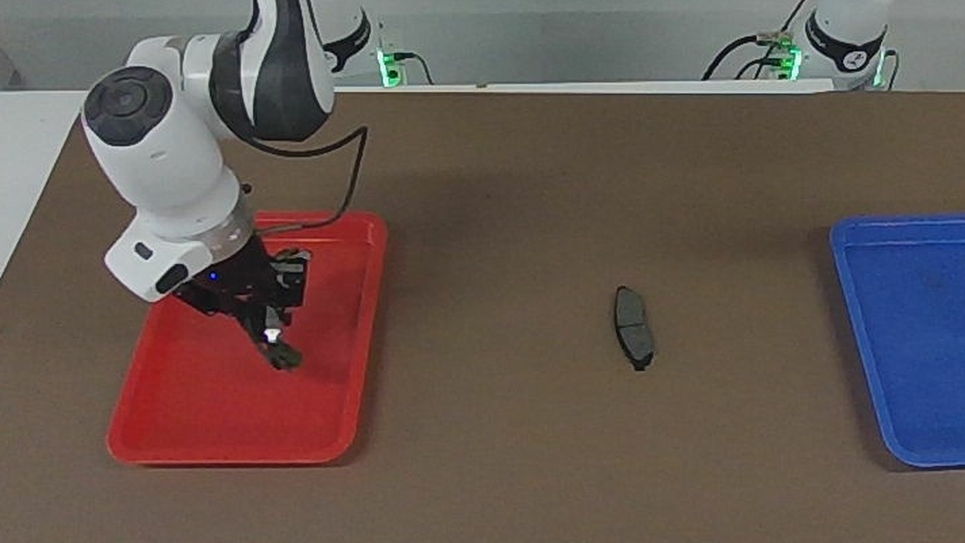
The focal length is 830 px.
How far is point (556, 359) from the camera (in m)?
0.984
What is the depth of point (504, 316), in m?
1.016
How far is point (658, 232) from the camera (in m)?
1.098
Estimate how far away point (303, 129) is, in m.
0.750
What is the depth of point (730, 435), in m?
0.933
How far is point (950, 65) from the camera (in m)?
2.073
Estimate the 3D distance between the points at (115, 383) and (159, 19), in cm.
121.1
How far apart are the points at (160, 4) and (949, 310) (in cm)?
172.5
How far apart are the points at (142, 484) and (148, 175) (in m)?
0.399
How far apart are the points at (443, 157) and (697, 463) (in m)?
0.549
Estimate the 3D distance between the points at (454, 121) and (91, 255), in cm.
50.0
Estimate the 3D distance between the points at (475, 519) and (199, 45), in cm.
53.2
